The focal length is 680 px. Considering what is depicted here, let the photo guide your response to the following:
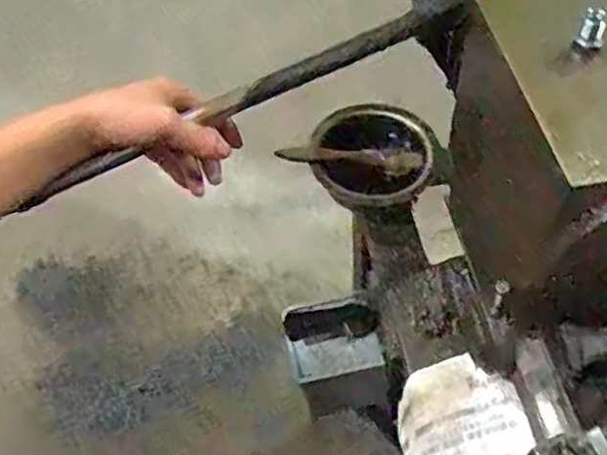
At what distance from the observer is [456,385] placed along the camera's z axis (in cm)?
58.7

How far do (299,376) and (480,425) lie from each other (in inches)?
7.73

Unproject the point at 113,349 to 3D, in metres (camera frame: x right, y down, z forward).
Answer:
(-0.446, 0.289, 1.623)

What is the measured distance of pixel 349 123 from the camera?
70.4 cm

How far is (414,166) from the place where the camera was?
27.73 inches

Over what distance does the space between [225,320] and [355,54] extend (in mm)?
1019

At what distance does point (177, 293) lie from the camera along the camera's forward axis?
5.036ft

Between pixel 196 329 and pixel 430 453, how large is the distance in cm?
97.6

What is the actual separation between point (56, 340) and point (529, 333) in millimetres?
1375

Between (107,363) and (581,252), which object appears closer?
(581,252)

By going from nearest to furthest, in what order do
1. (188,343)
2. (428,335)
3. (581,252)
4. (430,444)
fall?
(581,252), (430,444), (428,335), (188,343)

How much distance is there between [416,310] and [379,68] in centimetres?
106.4

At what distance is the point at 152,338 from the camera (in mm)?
1560

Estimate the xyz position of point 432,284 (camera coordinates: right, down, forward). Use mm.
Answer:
(125, 55, 653)

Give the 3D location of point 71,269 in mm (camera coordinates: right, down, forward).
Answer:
(-536, 97, 1595)

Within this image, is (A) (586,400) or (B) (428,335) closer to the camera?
(A) (586,400)

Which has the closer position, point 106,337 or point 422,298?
point 422,298

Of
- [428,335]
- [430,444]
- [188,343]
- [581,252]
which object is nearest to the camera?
[581,252]

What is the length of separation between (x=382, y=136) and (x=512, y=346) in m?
0.285

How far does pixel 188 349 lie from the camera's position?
1.442 m

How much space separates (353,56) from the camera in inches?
21.40

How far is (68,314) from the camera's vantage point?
63.76 inches

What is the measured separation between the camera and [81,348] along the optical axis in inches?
64.46
